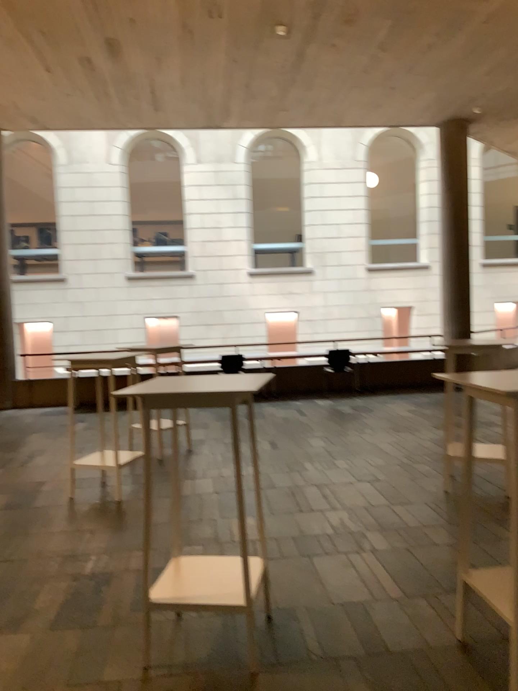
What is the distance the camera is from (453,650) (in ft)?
8.10

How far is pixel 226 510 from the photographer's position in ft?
14.3

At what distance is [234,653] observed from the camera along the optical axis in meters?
2.49

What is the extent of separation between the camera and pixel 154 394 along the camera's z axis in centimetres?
246

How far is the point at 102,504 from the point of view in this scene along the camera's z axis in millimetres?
4477

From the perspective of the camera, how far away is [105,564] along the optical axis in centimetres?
345

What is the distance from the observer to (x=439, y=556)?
11.2 ft

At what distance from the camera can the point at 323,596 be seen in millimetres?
2979

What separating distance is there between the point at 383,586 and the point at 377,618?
330 mm

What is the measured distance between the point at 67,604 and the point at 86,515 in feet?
4.31

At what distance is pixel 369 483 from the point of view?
15.6 ft

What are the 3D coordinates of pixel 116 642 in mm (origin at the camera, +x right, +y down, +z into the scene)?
(-656, 1361, 2623)

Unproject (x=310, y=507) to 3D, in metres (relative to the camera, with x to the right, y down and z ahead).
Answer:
(0.37, 1.22, 4.28)

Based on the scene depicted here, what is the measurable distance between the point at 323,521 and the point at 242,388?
1.96m

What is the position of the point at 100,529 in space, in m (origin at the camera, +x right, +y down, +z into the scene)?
(-1.11, 1.29, 4.00)
